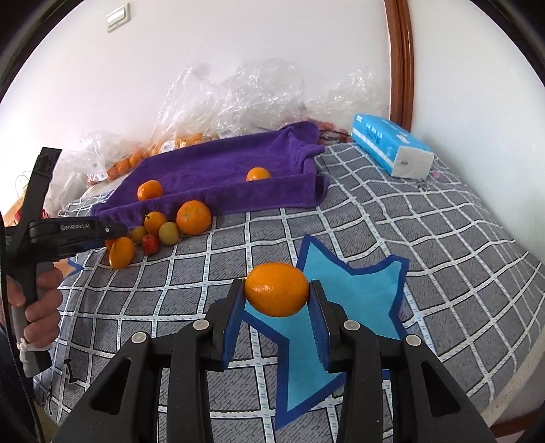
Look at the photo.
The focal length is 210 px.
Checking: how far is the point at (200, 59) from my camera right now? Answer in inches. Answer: 15.1 in
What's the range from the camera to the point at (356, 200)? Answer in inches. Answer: 9.0 in
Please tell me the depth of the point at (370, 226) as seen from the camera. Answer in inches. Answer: 7.6 in
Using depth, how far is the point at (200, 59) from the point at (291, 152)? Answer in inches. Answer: 15.4 in
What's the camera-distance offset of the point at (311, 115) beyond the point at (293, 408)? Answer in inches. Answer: 12.9 in
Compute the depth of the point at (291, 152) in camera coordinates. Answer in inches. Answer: 13.4 in
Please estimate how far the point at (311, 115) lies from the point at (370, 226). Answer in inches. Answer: 14.0 in
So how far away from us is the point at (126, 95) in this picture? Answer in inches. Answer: 15.8 in
